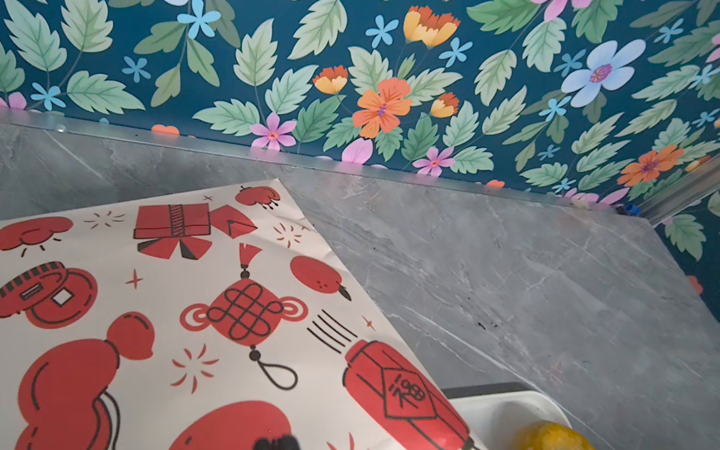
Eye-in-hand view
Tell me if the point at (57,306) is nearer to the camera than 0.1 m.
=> Nope
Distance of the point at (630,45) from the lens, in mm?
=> 545 mm
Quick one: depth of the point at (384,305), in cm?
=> 44.1 cm
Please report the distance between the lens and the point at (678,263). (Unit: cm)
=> 82.5 cm
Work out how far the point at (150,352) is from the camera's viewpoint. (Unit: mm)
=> 164 mm
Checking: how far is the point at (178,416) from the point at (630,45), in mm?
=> 609 mm
